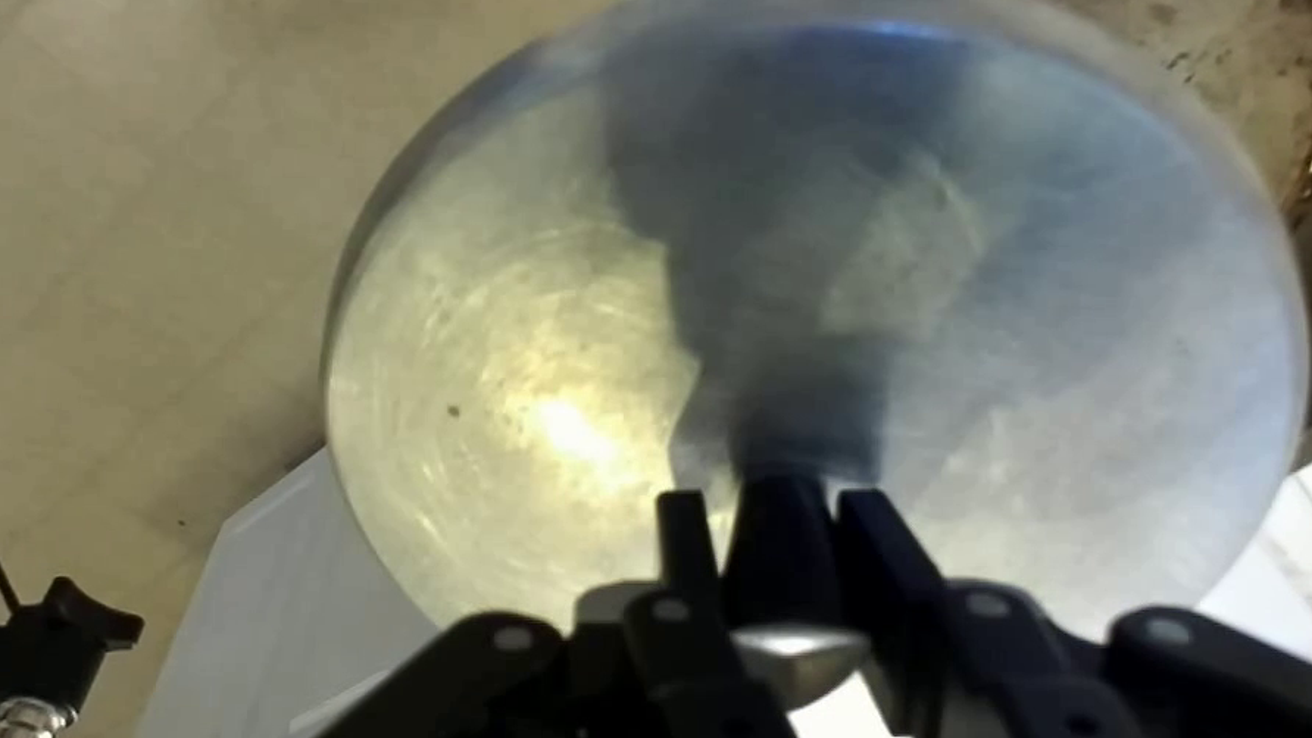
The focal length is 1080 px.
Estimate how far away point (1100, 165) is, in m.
0.13
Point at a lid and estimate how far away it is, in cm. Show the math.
Location: (812, 277)
Edges: (336, 289), (1305, 311)
Size in the image = √((1305 - 336)² + (311 - 289)²) = 969 px
Actual size ≈ 13.4 cm
Distance from the camera = focal length · actual size / size in the image = 1080 · 13.4 / 969 = 14.9 cm
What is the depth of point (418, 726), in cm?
10.5
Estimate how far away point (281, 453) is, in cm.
165.9
